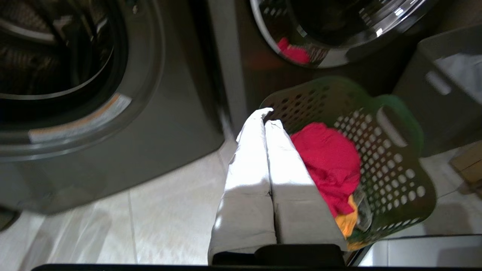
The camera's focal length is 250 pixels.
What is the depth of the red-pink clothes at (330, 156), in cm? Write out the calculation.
Real span ≈ 22.5 cm
Opposite edges: (312, 122), (350, 194)
Span in pixels = sqrt((350 - 312)^2 + (194 - 122)^2) = 81 px
Distance from the camera = focal length * real span / span in pixels = 250 * 22.5 / 81 = 69.4 cm
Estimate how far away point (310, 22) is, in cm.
52.7
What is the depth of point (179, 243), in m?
0.73
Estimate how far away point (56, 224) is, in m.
0.79
